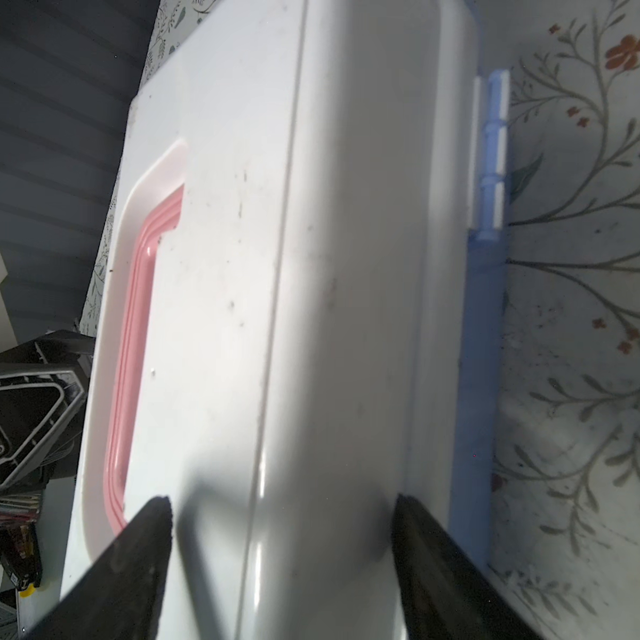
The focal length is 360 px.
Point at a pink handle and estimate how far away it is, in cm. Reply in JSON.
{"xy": [164, 216], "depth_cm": 13.9}
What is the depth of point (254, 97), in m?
0.091
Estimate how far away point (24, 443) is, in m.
0.199
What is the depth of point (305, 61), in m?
0.079
